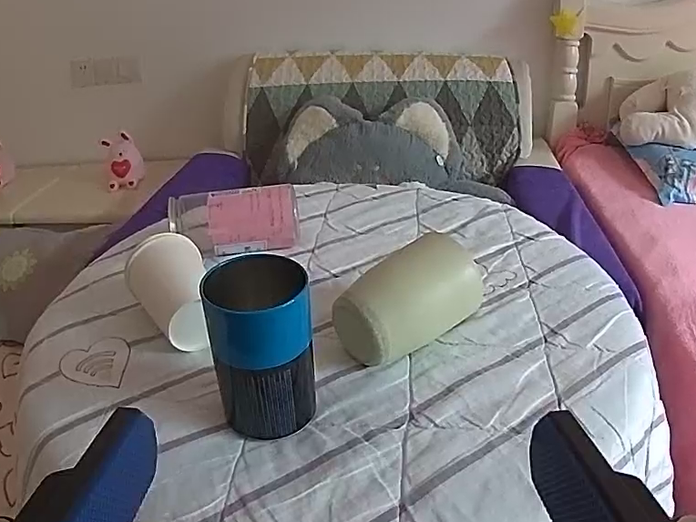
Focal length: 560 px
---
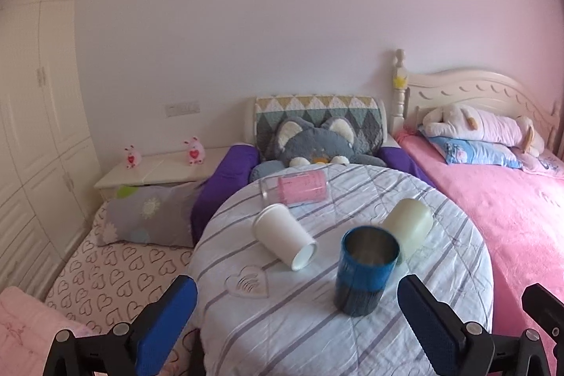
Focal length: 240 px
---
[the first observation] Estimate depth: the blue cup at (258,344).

Estimated at 32.3 centimetres.

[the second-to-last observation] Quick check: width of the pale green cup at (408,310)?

That'd be about 7.6 centimetres.

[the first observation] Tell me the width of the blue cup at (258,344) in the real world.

6.3 centimetres wide.

